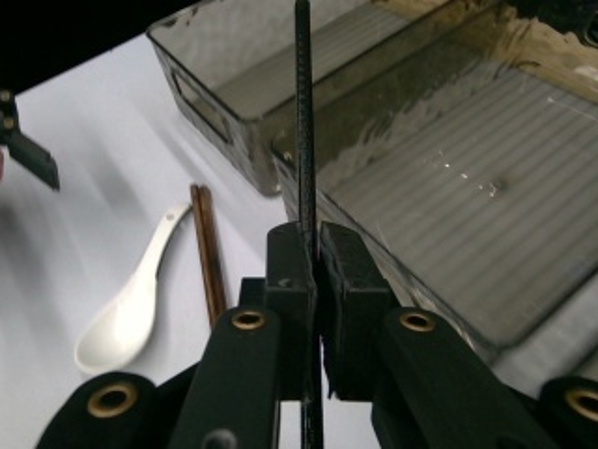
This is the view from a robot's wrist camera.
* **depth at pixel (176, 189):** 12.5 in.
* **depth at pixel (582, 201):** 10.7 in.
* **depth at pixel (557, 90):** 13.1 in.
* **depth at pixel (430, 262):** 10.1 in.
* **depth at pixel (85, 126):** 15.0 in.
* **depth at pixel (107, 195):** 12.8 in.
